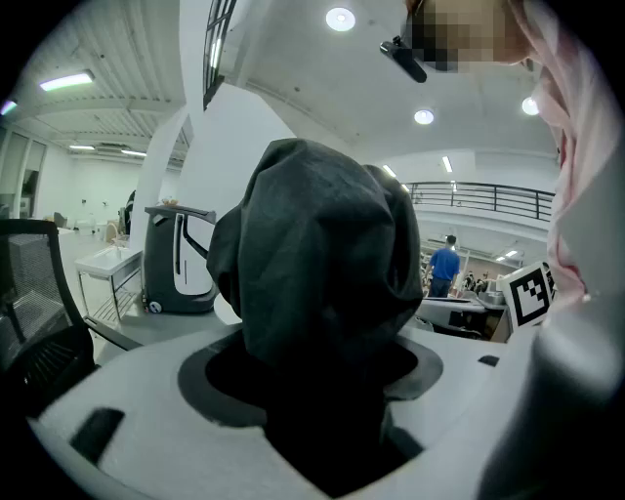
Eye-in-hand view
Query: what is distance of the surface at (357,114) to the camera
[feet] Roughly is fine.
Result: 14
Query: How long would a straight line from the surface at (407,133) to the surface at (374,350) be? [feet] Roughly is fine.
Result: 24
Query: I'd like the distance from the camera to the surface at (190,217). [feet] Roughly is fine.
Result: 4
